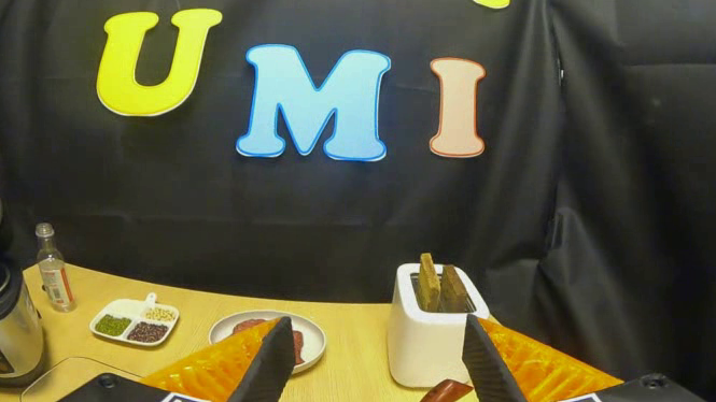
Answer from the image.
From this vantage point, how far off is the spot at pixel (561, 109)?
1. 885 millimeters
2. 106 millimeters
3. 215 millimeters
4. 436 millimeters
1
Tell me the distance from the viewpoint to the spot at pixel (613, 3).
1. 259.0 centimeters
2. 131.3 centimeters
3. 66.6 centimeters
3
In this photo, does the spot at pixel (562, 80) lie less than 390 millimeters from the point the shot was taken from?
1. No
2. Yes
1
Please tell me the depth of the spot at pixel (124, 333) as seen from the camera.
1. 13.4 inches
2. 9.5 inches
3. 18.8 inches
3
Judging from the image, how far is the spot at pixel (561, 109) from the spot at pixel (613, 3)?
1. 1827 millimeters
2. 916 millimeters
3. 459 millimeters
3
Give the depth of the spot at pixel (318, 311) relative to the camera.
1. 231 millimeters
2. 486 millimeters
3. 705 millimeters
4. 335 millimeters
3
